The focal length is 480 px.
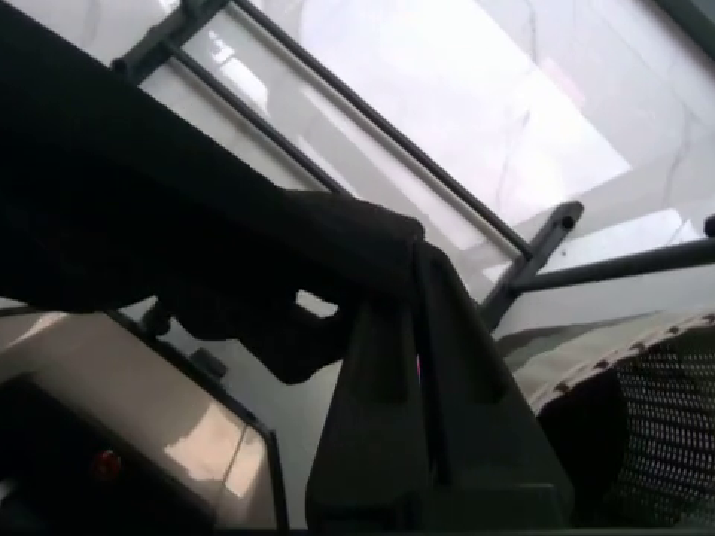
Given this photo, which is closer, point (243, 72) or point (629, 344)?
point (629, 344)

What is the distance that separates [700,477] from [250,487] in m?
0.69

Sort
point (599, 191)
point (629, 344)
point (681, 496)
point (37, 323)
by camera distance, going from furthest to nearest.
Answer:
1. point (599, 191)
2. point (681, 496)
3. point (37, 323)
4. point (629, 344)

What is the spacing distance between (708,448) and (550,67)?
2.375ft

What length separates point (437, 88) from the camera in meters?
0.89

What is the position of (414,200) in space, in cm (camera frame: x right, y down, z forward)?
(10.3, -12.3, 86.8)

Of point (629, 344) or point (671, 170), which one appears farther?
point (671, 170)

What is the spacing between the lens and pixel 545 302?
2.864 feet

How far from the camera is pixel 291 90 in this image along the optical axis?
2.830ft

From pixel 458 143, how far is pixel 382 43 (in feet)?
0.76

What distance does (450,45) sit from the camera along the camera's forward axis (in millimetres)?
903

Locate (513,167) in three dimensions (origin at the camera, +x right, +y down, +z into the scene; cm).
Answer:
(29.1, -18.9, 89.4)

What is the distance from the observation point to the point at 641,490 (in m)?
0.79

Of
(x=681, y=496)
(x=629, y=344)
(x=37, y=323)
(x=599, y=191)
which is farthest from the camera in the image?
(x=599, y=191)

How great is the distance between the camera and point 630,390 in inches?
32.81

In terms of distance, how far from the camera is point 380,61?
0.88 meters

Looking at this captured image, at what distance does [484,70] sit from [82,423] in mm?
858

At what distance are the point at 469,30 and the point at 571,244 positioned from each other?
1.483ft

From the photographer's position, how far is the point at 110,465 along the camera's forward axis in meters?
0.52

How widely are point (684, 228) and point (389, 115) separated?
62.5cm

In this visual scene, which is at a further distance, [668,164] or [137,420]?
[668,164]

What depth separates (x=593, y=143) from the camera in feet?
3.03

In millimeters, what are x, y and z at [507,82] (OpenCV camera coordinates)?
(286, -355, 911)
